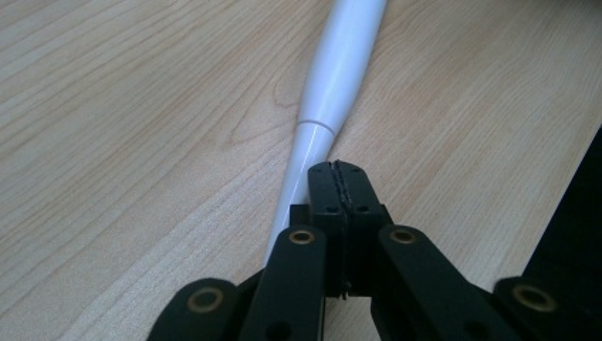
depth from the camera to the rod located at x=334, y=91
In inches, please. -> It's about 4.8in away.
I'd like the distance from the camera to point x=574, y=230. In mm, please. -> Around 137mm.
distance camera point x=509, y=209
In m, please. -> 0.136m or so.
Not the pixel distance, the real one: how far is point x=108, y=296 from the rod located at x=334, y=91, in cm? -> About 11.0cm, straight-line.
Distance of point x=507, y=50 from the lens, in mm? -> Looks like 169mm.
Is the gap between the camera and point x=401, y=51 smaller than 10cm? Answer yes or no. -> no
